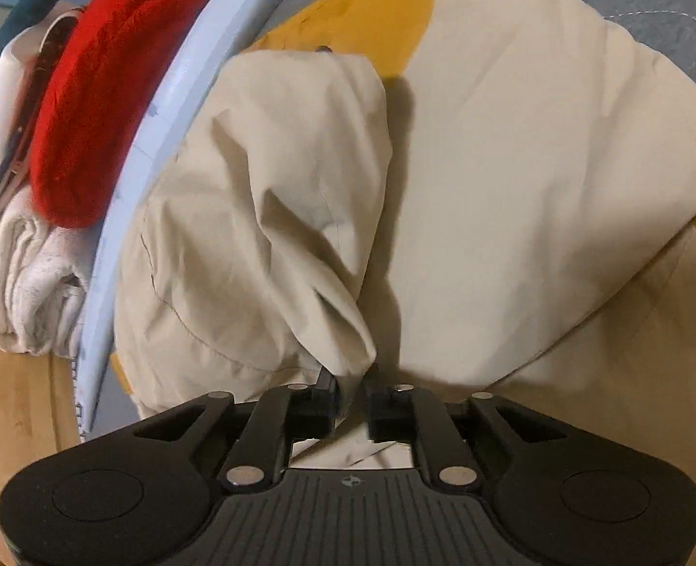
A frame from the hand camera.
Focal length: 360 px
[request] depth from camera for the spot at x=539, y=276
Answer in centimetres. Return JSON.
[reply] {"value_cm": 11.4}
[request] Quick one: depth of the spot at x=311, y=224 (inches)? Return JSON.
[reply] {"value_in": 5.1}
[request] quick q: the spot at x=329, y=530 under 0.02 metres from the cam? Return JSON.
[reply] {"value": false}
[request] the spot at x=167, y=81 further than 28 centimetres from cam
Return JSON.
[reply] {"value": true}
